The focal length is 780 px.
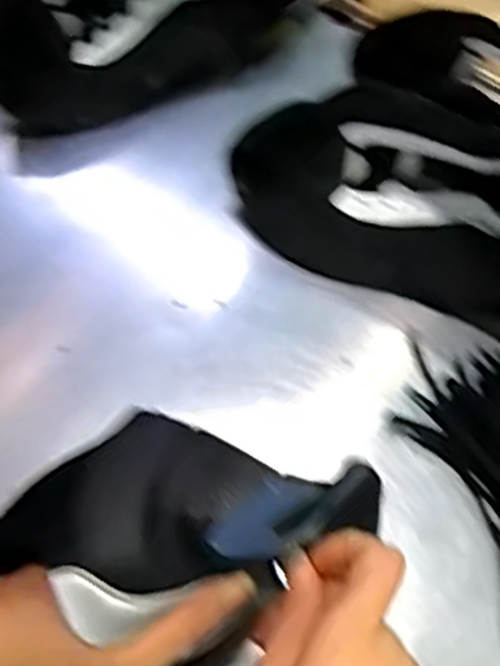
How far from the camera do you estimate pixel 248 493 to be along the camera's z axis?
328 millimetres

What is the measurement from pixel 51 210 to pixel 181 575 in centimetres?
30.9

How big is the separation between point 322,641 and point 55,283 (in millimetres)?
313

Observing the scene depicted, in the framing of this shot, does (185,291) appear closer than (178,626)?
No

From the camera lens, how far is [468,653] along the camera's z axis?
0.443m

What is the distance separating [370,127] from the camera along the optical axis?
1.710ft

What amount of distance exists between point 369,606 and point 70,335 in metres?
0.283

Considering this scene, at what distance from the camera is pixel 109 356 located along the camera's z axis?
0.514 meters

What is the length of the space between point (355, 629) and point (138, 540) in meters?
0.094

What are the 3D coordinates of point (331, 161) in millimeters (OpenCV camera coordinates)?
(57, -119, 535)

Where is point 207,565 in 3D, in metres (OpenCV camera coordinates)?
(-0.018, 0.097, 0.336)

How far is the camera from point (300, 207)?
0.544 metres

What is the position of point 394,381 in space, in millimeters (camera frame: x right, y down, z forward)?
(94, 31, 504)

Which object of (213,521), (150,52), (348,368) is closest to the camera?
(213,521)

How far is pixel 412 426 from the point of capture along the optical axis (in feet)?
1.610

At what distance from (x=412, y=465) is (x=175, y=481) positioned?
197 millimetres

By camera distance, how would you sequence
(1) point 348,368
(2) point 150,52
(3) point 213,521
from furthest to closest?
(2) point 150,52 > (1) point 348,368 > (3) point 213,521

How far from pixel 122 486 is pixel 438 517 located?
0.702 feet

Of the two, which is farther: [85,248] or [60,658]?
[85,248]

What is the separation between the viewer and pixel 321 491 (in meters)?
0.336

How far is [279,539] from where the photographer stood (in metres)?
0.347

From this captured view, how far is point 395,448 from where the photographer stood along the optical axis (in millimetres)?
485
